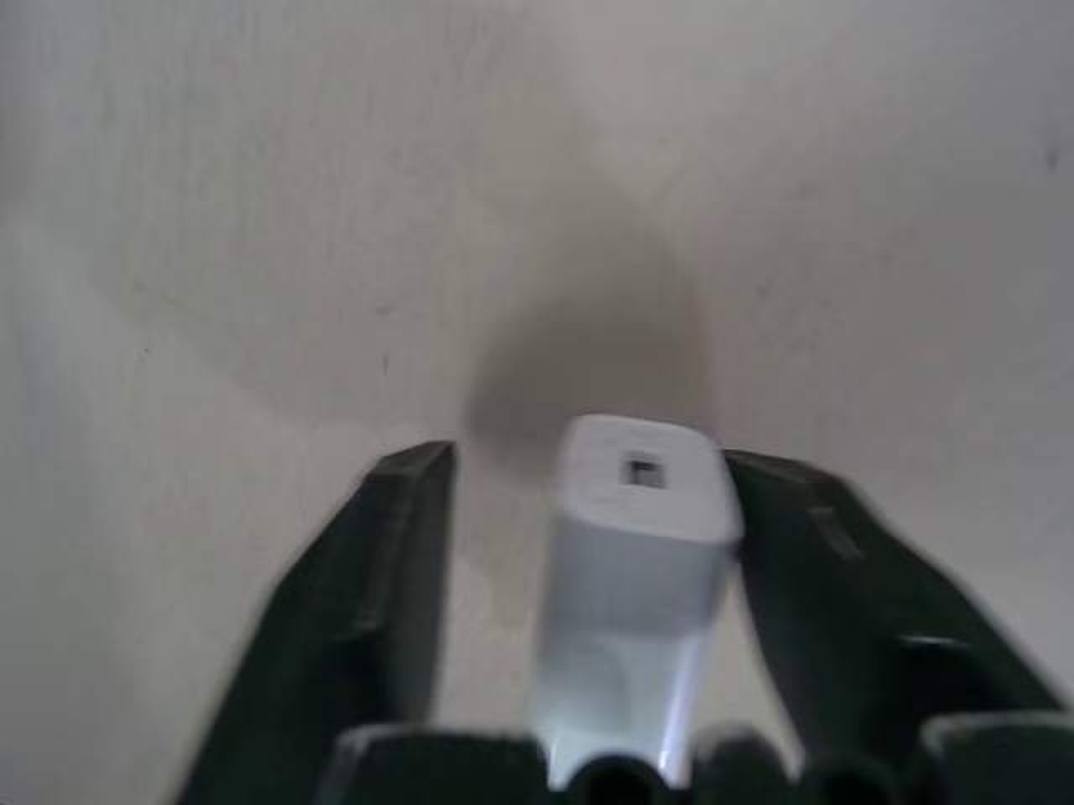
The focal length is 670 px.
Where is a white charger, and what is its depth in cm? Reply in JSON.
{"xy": [636, 572], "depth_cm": 8.3}
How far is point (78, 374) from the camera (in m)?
0.13
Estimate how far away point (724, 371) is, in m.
0.11
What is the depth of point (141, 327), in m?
0.12
